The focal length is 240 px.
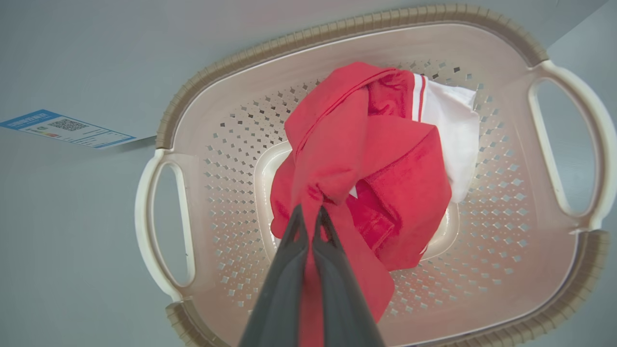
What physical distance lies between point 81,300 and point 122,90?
275mm

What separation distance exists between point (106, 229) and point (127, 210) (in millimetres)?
35

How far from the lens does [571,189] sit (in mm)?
340

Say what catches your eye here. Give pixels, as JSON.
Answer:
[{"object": "red clothes", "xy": [376, 159]}, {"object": "basket", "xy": [506, 202]}]

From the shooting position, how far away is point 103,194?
29.0 cm

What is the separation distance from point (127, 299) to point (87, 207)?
0.128 metres

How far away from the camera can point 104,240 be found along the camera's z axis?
0.941 ft

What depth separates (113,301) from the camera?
28.6 cm

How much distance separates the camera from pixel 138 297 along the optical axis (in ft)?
0.949

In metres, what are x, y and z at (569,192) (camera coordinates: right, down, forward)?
(0.394, 0.010, 0.337)

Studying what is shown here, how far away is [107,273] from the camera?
28.6cm

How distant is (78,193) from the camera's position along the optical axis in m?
0.287

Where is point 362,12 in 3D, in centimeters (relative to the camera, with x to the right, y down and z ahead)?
(4.2, -13.9, 18.4)

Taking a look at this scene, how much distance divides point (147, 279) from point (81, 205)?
5.00 inches

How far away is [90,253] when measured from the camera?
11.22 inches
